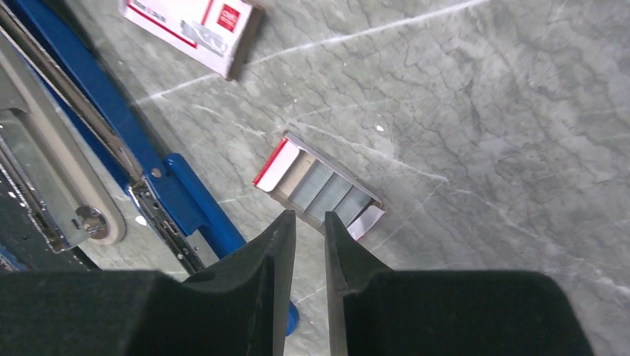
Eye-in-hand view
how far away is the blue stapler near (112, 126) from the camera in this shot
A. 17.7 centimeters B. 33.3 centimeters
A. 17.7 centimeters
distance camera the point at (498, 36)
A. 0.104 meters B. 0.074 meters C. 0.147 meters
C. 0.147 meters
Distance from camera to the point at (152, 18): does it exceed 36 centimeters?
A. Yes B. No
B. No
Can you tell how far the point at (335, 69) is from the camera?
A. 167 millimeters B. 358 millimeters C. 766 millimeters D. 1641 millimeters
A. 167 millimeters
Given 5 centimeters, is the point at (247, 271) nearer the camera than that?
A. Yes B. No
B. No
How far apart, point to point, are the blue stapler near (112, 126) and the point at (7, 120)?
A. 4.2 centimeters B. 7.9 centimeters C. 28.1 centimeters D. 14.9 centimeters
B. 7.9 centimeters
